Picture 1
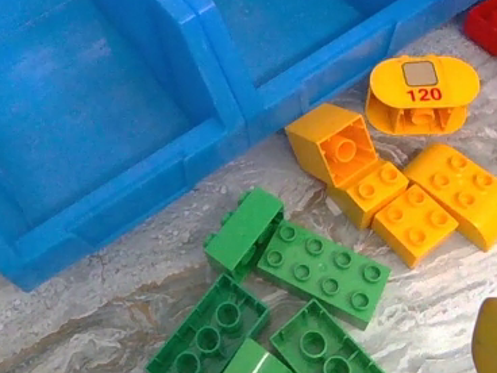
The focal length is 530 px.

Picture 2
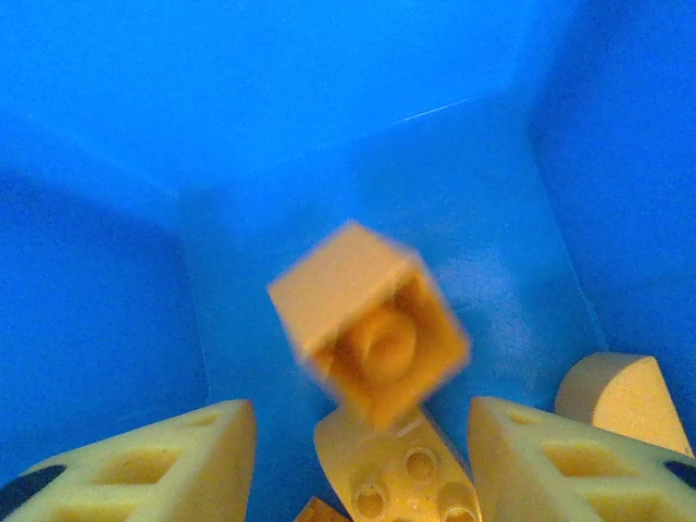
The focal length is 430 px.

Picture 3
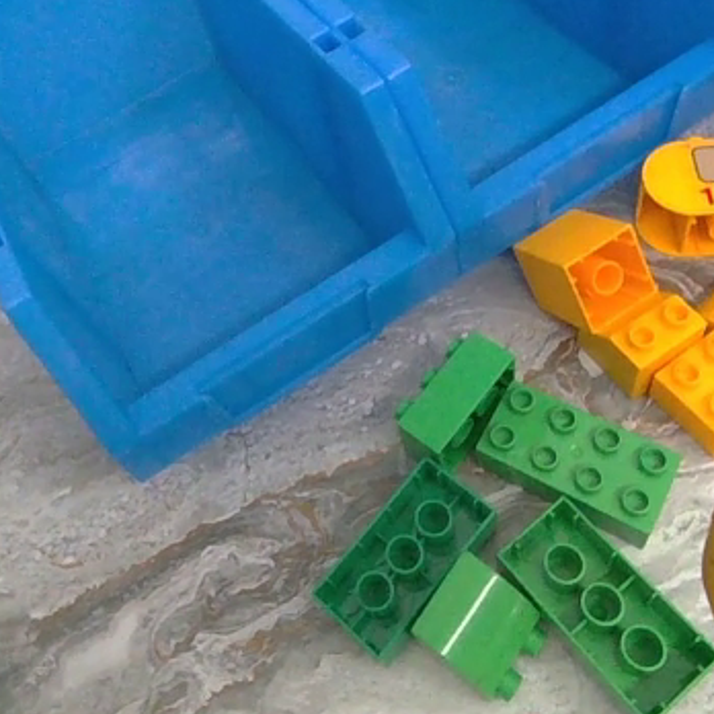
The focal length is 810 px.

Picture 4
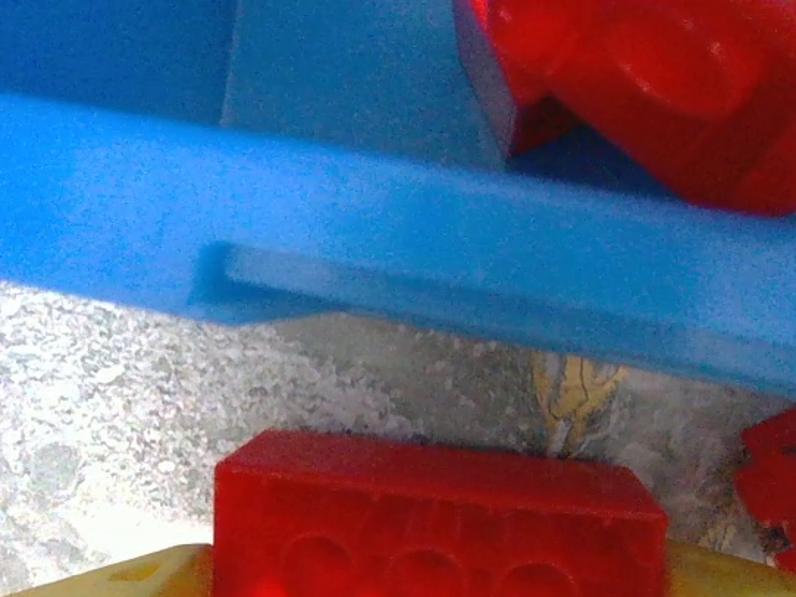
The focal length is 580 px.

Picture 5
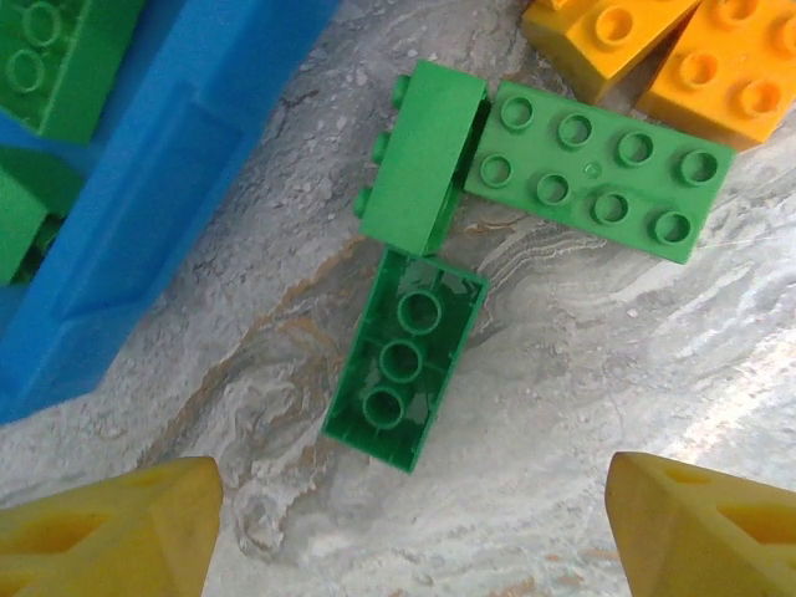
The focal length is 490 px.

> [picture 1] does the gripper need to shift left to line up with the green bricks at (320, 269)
no
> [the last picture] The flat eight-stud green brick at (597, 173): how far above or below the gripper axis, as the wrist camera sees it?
4.6 centimeters up
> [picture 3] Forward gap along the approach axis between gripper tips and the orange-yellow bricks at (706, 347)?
~18.0 centimeters
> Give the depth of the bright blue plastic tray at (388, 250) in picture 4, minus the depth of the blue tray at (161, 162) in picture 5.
-7.7 centimeters
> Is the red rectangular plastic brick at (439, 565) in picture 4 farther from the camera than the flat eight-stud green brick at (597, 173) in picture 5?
no
